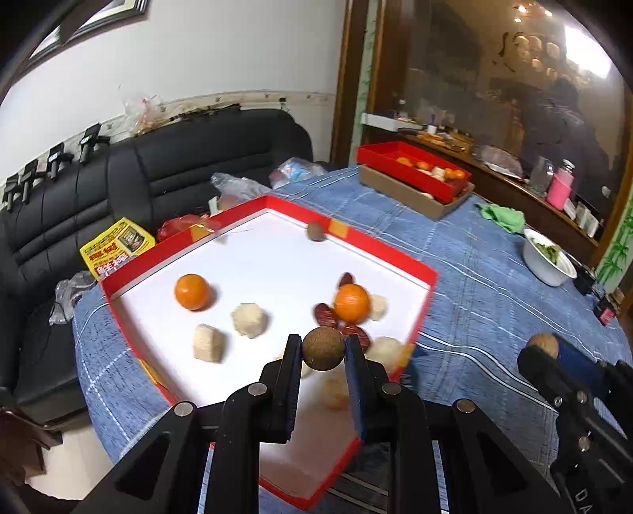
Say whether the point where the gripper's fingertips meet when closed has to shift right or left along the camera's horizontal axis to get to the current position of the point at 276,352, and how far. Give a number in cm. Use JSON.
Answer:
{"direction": "left", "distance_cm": 3.4}

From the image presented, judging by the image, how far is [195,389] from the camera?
153 mm

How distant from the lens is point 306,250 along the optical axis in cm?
29.5

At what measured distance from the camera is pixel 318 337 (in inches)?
4.40

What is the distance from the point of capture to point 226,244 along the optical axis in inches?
11.10

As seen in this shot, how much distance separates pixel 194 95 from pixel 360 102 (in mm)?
948

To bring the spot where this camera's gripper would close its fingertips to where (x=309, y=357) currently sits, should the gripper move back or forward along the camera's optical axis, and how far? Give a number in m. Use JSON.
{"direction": "back", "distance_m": 0.019}

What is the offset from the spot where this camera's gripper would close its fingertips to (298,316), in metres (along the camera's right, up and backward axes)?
(-0.018, 0.003, -0.089)

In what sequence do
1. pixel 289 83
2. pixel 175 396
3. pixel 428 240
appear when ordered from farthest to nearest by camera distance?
pixel 289 83 > pixel 428 240 > pixel 175 396

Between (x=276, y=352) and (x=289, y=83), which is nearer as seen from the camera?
(x=276, y=352)

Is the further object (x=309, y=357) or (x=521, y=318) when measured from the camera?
(x=521, y=318)

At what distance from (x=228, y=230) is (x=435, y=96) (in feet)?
4.081

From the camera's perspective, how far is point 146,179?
77.3 cm

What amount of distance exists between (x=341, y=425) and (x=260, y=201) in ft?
0.999

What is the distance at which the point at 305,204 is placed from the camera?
1.295ft

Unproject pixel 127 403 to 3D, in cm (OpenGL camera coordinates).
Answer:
(-14.9, -9.6, -12.8)

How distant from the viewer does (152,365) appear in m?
0.156

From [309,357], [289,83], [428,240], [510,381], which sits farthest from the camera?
[289,83]

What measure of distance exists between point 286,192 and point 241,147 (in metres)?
0.828

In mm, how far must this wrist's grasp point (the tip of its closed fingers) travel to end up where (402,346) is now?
86

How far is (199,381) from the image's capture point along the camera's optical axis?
159 mm

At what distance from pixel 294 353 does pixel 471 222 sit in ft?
1.667

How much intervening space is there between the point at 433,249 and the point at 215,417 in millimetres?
356

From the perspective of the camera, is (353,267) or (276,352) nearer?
(276,352)

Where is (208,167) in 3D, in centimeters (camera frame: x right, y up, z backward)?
(-50.2, 51.6, -94.6)

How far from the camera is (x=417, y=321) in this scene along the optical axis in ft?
0.731

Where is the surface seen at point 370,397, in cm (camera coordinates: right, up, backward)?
(1.8, -4.0, -7.6)
